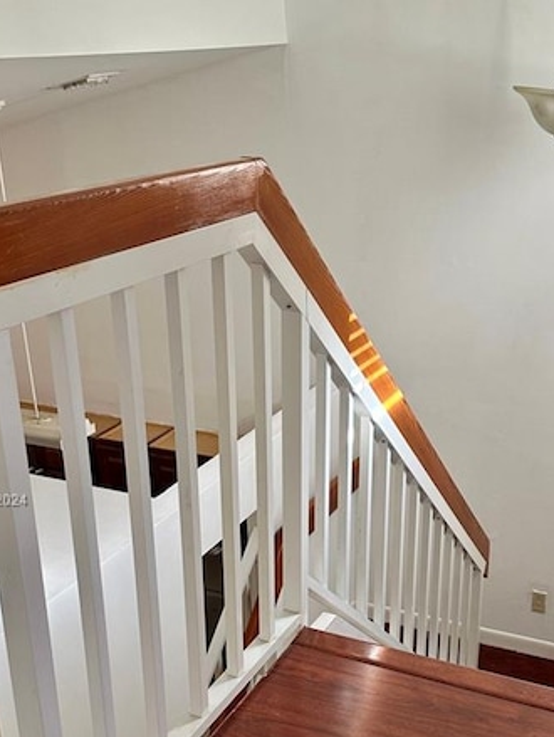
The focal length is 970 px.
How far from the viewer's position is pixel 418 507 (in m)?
2.50

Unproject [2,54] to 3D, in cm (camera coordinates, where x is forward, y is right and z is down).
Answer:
(254, -66, -75)

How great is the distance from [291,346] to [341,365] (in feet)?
0.71

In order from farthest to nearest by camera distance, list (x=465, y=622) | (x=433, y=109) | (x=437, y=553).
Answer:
(x=433, y=109) > (x=465, y=622) > (x=437, y=553)

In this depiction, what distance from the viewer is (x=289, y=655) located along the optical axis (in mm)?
1718

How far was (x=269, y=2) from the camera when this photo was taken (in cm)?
392

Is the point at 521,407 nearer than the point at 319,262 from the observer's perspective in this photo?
No

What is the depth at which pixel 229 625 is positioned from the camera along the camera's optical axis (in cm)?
153

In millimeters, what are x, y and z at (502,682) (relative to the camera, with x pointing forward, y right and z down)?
(1655, 400, 556)

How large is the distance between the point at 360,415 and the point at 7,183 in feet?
10.0

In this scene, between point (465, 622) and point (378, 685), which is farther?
point (465, 622)

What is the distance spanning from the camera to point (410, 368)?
4216mm

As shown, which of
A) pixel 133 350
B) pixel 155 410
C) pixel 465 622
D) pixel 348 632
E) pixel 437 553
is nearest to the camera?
pixel 133 350

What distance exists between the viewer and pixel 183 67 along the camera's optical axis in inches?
157

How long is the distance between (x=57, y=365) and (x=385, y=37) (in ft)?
10.4

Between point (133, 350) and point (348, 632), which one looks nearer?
point (133, 350)

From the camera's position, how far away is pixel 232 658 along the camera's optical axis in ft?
5.11

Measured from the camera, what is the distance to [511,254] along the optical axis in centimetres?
390

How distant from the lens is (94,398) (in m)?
4.88

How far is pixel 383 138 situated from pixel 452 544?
1826 mm

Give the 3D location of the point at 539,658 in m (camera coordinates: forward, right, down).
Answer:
(4.39, 1.24, 1.36)

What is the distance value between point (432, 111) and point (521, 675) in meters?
2.47

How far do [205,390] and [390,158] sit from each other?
139 centimetres
